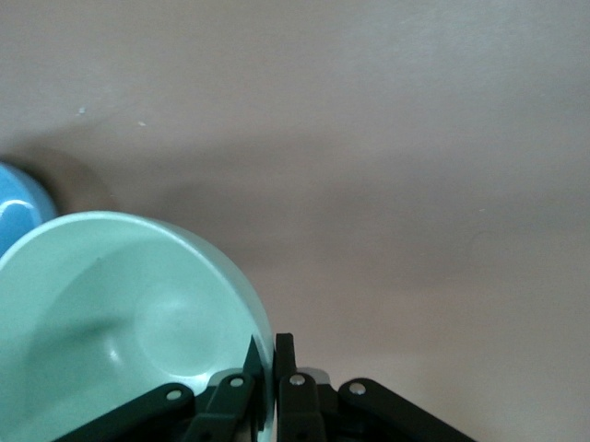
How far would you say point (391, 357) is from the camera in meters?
0.39

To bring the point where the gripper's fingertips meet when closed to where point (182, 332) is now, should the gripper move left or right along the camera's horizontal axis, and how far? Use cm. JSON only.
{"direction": "left", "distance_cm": 5.0}

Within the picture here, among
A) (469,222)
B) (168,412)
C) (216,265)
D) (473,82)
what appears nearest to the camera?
(168,412)

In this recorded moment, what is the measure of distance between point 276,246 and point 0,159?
0.29m

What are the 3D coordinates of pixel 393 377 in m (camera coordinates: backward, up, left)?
(-0.396, -0.173, -0.107)

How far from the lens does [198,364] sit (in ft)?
0.62

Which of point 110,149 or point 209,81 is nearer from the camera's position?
point 209,81

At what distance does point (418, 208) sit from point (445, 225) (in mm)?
31

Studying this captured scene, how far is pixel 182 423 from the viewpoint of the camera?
106mm

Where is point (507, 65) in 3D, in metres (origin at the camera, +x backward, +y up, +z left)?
(-0.287, 0.128, -0.171)

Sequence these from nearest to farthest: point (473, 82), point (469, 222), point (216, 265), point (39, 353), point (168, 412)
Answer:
point (168, 412) → point (216, 265) → point (39, 353) → point (473, 82) → point (469, 222)

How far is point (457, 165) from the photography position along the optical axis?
1.037 ft

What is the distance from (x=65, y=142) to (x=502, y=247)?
1.423 ft

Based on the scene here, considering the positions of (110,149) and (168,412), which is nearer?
(168,412)

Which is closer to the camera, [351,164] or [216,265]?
[216,265]

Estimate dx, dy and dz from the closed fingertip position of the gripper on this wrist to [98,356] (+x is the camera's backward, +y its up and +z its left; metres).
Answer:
(-0.015, -0.009, 0.090)

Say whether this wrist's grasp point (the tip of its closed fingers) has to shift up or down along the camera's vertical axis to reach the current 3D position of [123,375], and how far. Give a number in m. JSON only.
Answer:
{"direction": "down", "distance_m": 0.020}

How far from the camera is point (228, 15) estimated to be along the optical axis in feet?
0.96

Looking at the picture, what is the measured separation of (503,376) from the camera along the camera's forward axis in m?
0.38

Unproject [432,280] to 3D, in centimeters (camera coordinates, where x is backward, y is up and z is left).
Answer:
(-35.5, -5.8, -13.5)

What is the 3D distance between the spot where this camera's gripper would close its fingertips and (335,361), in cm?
25.5

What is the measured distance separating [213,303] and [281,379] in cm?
7.3

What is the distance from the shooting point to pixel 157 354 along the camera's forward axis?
0.19 metres

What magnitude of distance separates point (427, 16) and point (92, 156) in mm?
327

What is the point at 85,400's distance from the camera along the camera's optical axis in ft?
0.56

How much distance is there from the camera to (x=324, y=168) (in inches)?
12.91

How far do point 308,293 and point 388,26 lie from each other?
10.06 inches
